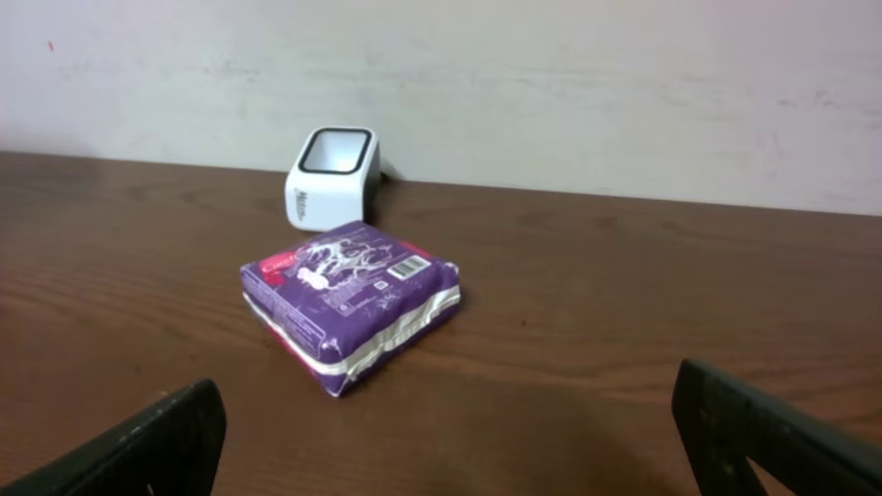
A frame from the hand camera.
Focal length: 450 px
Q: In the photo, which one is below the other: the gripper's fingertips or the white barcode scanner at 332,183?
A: The gripper's fingertips
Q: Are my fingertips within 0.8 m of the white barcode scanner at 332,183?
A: Yes
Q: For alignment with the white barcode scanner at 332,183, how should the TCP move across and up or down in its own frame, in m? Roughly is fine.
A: left: 0.11 and down: 0.06
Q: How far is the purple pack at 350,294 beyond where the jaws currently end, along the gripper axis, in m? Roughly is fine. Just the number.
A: 0.19
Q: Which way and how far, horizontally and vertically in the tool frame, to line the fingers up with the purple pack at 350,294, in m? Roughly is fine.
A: left: 0.06 and down: 0.09
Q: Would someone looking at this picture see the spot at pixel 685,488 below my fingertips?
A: Yes
